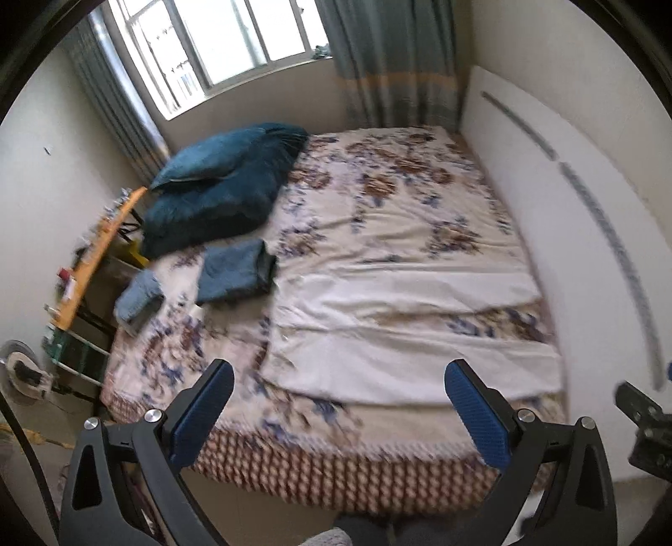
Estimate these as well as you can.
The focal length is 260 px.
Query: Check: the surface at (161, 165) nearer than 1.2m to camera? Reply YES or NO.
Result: NO
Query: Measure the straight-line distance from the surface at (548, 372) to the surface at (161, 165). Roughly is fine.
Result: 2.8m
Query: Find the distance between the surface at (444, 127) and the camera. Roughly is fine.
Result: 1.4m
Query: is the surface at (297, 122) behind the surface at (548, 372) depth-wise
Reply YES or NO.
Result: YES
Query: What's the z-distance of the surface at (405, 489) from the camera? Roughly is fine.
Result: 0.4m
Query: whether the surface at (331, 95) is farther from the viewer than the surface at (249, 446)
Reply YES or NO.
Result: YES
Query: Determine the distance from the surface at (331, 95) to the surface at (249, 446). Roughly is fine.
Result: 1.9m
